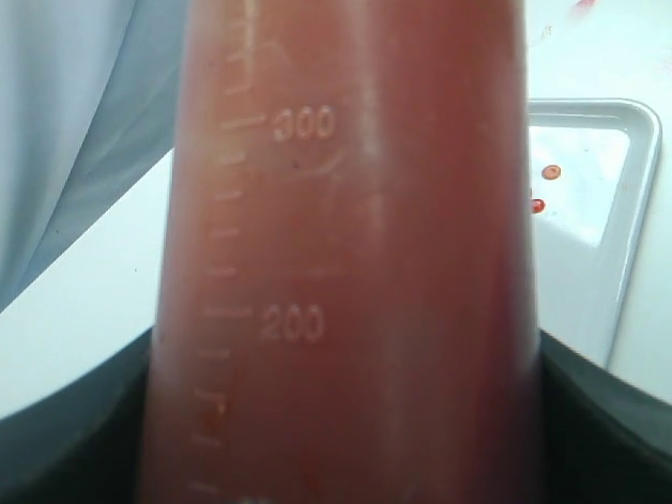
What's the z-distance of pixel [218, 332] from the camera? 8.2 centimeters.
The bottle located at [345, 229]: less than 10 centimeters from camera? Yes.
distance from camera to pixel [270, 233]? 8.0 centimeters.
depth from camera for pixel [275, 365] 7.8 centimeters.
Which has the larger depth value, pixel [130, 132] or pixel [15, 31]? Pixel [130, 132].
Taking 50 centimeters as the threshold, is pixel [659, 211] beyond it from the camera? No.
